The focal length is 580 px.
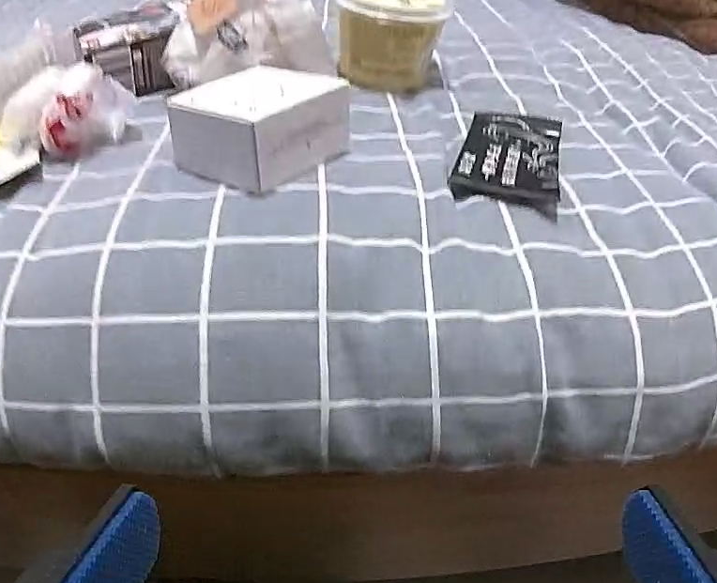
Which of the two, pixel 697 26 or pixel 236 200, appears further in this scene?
pixel 697 26

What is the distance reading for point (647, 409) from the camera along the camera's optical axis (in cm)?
23.9

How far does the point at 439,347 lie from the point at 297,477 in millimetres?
105

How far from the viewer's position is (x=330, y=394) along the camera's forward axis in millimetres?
233

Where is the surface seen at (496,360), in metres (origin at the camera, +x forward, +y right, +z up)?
(0.237, 0.058, -0.029)

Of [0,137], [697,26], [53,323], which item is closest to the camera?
[53,323]

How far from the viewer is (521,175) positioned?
313mm

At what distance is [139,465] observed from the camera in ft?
0.768

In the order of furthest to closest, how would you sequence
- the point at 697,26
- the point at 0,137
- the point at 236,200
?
the point at 697,26, the point at 0,137, the point at 236,200

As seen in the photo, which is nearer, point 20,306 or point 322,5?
point 20,306

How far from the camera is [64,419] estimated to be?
223mm

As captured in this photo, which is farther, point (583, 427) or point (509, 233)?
point (509, 233)

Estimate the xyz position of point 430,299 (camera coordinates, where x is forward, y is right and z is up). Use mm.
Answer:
(245, 31, -3)

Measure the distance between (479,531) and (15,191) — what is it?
0.350 metres

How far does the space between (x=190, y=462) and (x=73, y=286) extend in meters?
0.093

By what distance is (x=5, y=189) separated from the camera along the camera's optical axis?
0.292 meters

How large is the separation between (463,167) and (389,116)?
7.8 centimetres

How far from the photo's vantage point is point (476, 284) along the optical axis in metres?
0.251

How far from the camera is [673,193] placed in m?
0.310

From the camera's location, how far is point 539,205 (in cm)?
29.4

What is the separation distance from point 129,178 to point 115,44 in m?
0.137

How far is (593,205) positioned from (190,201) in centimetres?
21.2

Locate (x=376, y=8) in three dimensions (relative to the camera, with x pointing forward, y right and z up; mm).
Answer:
(357, 10, 191)
